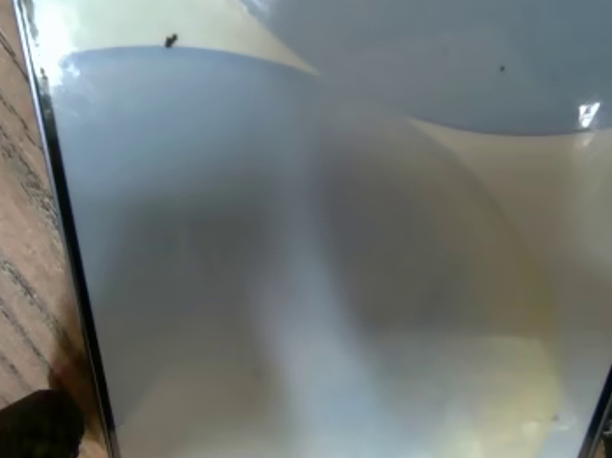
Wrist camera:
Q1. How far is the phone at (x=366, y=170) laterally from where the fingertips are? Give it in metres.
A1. 0.003 m to the right

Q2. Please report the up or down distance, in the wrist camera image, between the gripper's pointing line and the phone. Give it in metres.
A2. 0.047 m up

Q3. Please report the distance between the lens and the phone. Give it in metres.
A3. ~0.072 m

